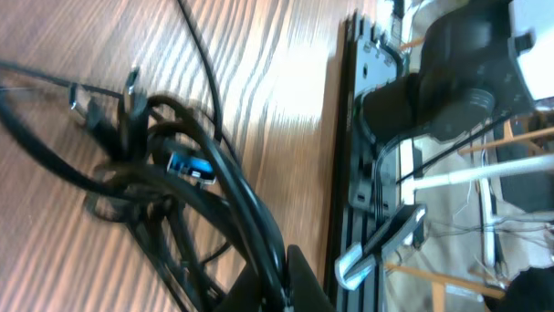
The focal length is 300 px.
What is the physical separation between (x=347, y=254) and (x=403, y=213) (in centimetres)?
8.1

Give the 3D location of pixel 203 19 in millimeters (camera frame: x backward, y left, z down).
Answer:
(-266, 66, -123)

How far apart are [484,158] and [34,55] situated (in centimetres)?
261.8

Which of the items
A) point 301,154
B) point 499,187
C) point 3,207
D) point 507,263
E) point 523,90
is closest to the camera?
point 3,207

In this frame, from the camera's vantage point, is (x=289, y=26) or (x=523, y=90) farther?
(x=289, y=26)

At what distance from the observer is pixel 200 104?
24.5cm

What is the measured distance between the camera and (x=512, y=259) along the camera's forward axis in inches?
79.02

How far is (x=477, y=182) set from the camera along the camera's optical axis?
209.2cm

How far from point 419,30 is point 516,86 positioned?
2.39 metres

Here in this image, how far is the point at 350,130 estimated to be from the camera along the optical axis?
0.983ft

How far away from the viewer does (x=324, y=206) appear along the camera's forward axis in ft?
0.96

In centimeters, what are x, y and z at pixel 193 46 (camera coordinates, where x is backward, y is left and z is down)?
(-25.4, 7.1, -9.4)

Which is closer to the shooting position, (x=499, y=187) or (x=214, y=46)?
(x=214, y=46)

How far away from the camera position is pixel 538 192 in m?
2.18

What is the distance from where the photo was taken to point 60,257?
17.6 cm

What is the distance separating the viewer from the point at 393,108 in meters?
0.27

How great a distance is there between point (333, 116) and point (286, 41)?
0.10 meters

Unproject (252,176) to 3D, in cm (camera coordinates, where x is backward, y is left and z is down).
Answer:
(-25.7, 2.1, 1.8)

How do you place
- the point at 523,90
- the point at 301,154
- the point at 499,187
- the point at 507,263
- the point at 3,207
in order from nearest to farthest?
the point at 3,207, the point at 523,90, the point at 301,154, the point at 507,263, the point at 499,187

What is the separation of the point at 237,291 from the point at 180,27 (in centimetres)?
24.5

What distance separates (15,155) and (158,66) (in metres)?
0.11

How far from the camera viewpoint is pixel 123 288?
18.9 cm

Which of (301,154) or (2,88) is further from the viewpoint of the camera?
(301,154)
